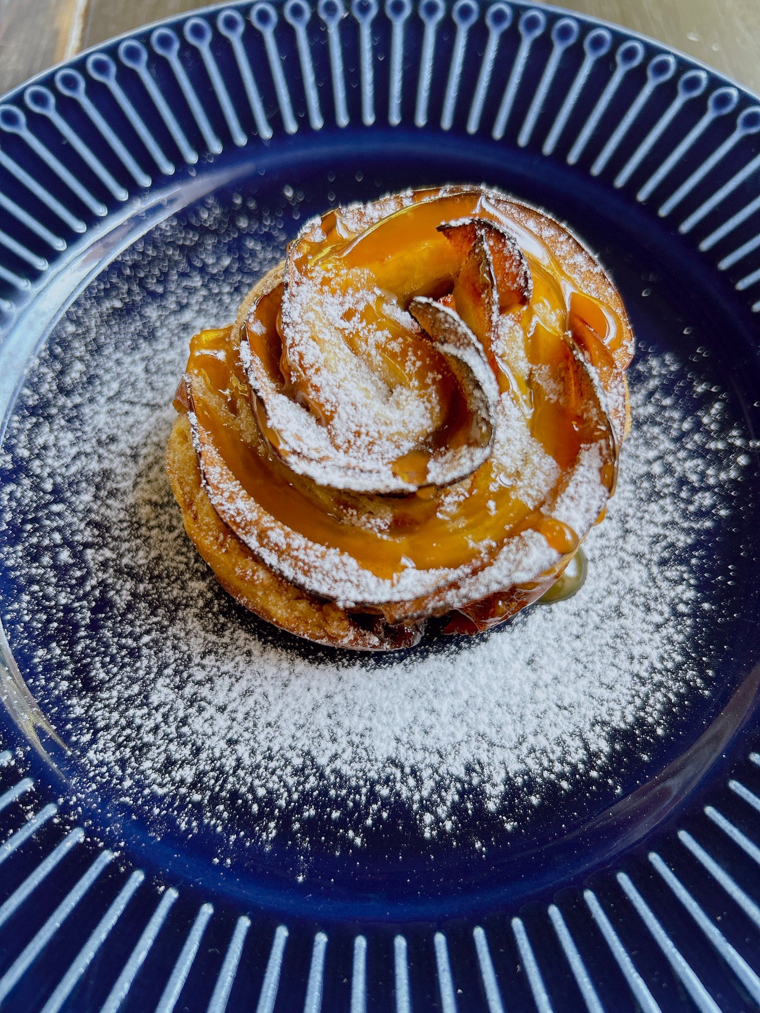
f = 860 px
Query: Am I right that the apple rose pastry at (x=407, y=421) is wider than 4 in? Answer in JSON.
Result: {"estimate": false}
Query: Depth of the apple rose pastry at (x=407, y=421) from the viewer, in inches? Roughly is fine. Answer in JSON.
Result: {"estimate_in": 6}
